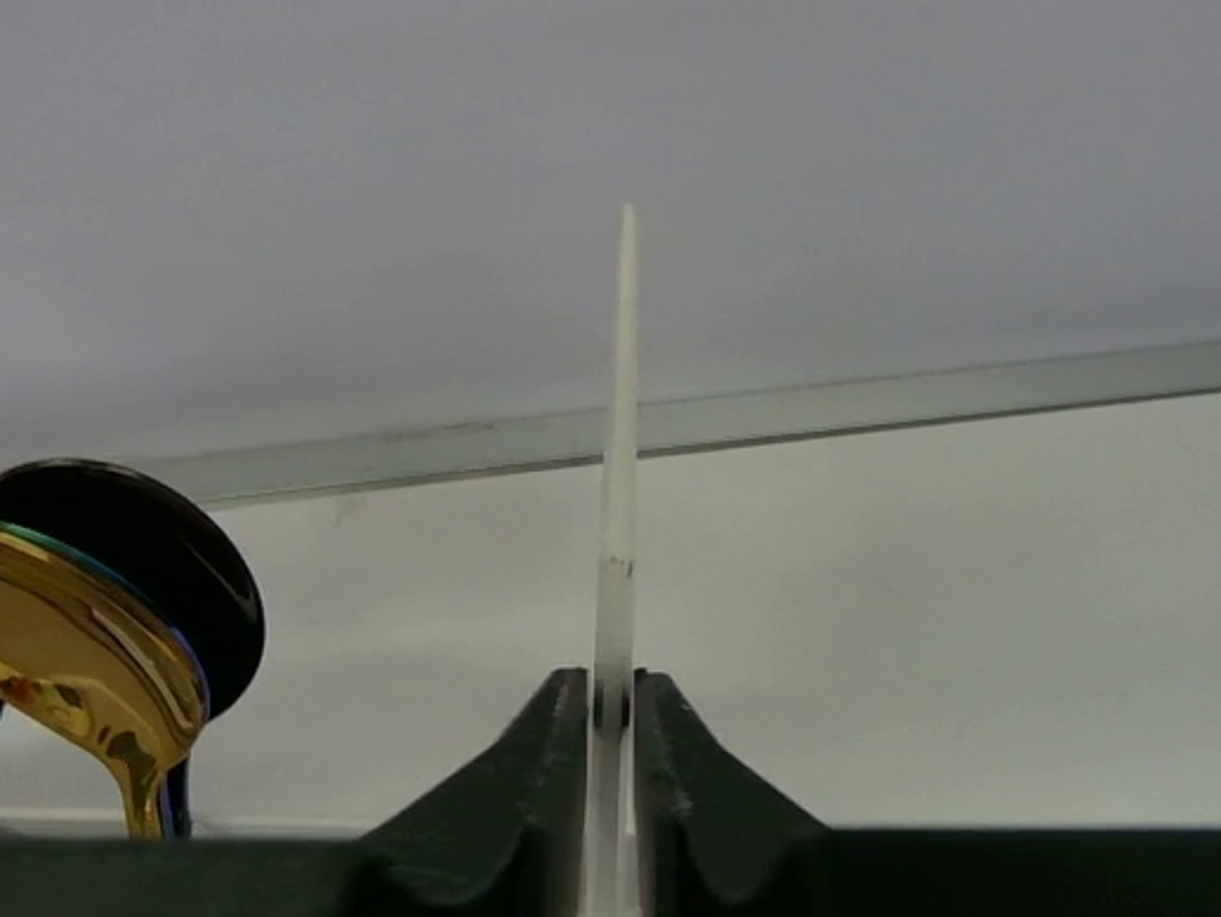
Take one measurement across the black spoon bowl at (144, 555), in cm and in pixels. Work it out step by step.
Physical span ≈ 4.0 cm
Edge pixels: (34, 463), (261, 662)
Span in pixels = sqrt((261 - 34)^2 + (662 - 463)^2) = 302 px
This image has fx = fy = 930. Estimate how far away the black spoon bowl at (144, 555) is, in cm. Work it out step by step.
Distance = focal length * physical span / span in pixels = 930 * 4.0 / 302 = 12.3 cm
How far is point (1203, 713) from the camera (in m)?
0.28
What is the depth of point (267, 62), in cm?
22.2
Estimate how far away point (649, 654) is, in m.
0.30
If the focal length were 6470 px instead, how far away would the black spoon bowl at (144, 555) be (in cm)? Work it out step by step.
Distance = focal length * physical span / span in pixels = 6470 * 4.0 / 302 = 85.7 cm
